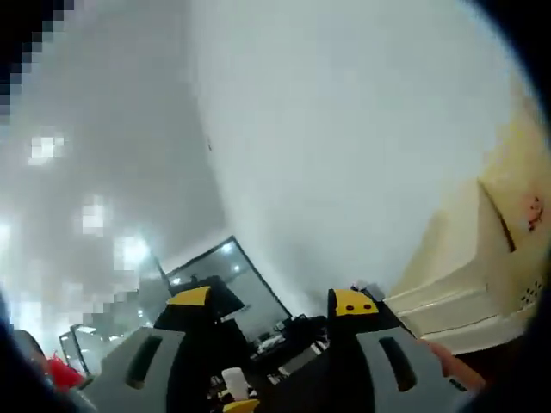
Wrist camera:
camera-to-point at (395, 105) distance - 21.9 cm.
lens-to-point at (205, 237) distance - 252.4 cm.
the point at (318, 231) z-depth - 65.0 cm.
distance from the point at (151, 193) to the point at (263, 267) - 145.7 cm.
